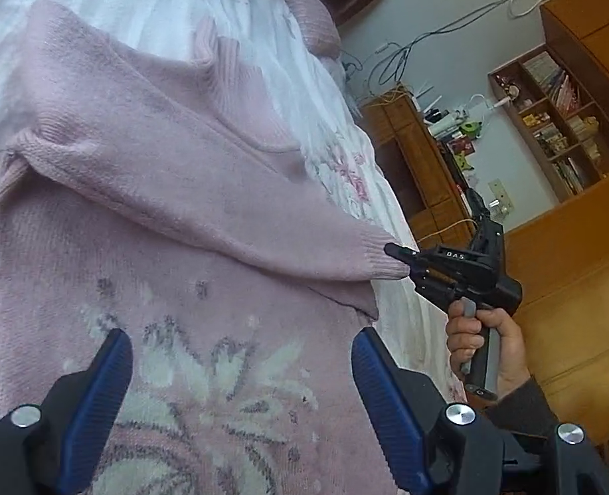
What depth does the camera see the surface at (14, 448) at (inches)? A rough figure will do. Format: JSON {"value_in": 2}
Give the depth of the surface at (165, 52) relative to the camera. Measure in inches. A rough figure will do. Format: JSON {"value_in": 15}
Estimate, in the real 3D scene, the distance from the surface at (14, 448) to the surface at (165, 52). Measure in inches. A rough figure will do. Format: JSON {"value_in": 16}
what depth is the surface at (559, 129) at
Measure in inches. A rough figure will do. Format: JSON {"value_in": 90}
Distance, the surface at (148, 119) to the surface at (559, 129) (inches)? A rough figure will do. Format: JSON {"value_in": 111}
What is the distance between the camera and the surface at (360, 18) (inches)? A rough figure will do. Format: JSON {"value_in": 81}
